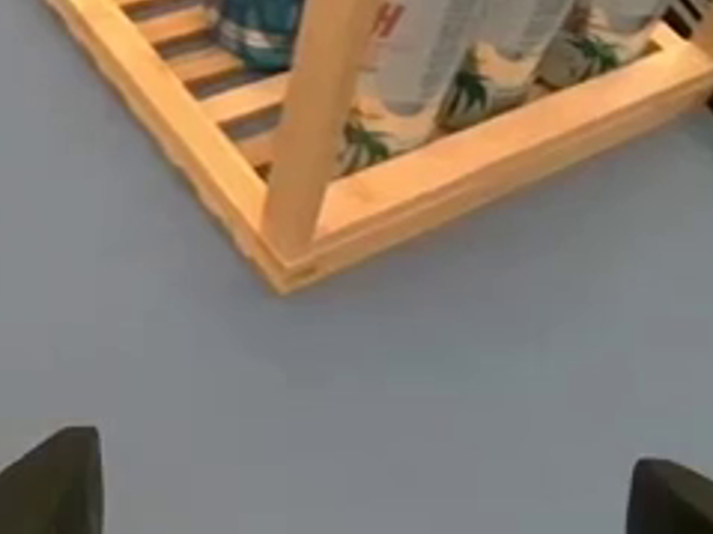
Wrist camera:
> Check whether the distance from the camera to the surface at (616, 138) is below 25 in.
yes
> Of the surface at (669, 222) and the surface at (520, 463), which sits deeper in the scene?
surface at (669, 222)
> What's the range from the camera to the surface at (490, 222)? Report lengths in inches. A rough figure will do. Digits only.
16
